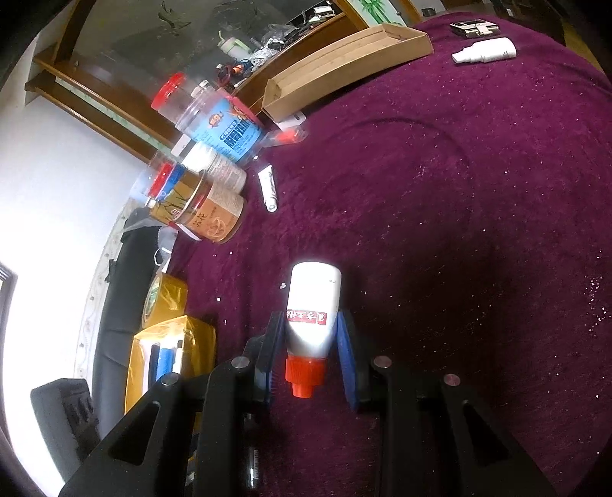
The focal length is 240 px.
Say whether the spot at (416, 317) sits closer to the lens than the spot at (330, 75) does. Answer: Yes.
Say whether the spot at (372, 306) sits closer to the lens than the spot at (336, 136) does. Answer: Yes.
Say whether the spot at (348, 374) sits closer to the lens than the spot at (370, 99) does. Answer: Yes.
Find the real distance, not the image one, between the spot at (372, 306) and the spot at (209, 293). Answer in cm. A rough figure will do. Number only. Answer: 23
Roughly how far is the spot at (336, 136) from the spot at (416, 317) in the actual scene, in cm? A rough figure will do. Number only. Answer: 23
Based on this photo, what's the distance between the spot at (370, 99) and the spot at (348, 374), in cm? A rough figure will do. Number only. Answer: 32
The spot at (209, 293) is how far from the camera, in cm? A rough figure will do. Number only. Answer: 29
